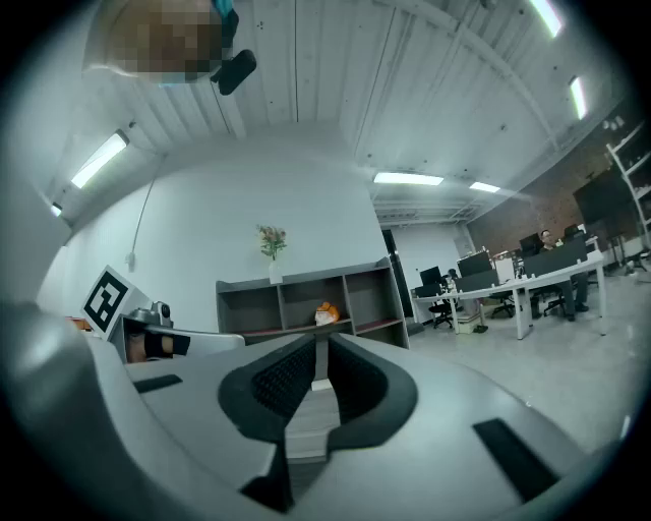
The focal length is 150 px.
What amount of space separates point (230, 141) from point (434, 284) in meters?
3.983

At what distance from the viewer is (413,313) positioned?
3.379m

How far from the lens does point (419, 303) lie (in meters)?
3.442

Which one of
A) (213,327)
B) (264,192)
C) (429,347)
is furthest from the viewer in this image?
(429,347)

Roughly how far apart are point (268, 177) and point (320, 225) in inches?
22.60

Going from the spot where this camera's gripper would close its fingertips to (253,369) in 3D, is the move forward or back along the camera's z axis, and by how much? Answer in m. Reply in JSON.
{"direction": "back", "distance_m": 0.051}

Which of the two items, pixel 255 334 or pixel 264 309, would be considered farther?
pixel 264 309

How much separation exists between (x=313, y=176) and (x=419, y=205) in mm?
2954

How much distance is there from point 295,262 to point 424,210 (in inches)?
151.89

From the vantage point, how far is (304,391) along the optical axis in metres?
0.086

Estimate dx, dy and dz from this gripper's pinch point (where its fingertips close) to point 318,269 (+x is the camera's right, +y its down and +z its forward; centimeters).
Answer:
(-3.3, 1.2, 76.4)

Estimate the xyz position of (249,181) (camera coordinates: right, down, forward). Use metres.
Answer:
(-0.572, -0.573, 1.020)

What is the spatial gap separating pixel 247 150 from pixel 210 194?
54.4 cm

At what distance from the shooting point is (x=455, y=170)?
2159mm

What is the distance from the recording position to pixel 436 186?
2.563m

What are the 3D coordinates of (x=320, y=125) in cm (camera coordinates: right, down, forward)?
(-5.2, -137.0, 130.6)

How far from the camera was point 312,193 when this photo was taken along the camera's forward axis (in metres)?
1.021

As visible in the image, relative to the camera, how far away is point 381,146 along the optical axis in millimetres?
1726

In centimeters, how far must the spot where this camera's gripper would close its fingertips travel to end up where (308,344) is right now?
1.2

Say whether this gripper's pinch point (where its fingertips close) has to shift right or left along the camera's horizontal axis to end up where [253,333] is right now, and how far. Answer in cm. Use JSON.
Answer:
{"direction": "left", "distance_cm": 32.7}

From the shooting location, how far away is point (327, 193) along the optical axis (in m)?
1.030

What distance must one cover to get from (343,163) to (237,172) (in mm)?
860

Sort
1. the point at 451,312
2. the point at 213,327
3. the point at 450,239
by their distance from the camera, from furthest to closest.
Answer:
the point at 450,239 → the point at 451,312 → the point at 213,327

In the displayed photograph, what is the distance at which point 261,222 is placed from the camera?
928 mm

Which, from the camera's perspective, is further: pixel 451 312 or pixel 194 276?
pixel 451 312

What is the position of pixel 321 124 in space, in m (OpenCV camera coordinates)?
(-0.042, -1.395, 1.315)

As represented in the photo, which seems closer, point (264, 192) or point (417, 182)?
point (264, 192)
